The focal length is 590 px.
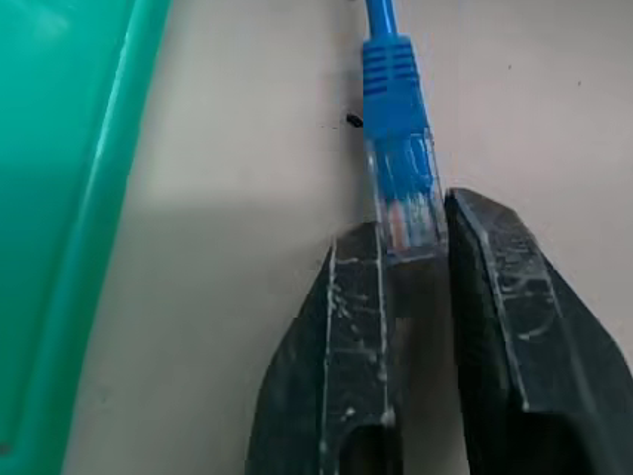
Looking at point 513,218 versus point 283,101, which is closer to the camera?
point 513,218

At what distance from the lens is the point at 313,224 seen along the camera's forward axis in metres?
0.104

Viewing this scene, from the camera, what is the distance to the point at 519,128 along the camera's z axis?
0.356 ft

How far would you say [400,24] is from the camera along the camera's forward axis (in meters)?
0.117

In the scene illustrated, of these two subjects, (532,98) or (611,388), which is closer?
(611,388)

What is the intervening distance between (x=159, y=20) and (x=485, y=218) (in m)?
0.063

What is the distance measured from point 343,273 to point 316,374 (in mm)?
16

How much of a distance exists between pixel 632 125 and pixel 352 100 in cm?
5.5

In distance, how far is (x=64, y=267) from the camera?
0.079 m

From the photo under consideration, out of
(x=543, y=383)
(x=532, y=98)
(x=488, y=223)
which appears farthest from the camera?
(x=532, y=98)

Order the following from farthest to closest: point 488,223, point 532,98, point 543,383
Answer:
point 532,98 > point 488,223 > point 543,383

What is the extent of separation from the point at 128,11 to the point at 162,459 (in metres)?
0.069

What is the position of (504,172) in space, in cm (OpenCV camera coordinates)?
(3.5, -1.2, 10.5)

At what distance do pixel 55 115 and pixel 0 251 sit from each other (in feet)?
0.066

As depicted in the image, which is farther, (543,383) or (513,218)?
(513,218)

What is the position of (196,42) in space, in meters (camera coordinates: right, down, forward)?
(-0.025, -0.040, 0.121)

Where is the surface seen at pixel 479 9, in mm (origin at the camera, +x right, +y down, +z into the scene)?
(34, -48, 117)

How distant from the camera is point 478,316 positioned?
0.070m

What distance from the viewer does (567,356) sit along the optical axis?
0.205 ft

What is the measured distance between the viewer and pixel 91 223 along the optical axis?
0.273ft

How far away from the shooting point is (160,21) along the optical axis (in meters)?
0.099

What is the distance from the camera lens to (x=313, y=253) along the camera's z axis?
10.2 cm
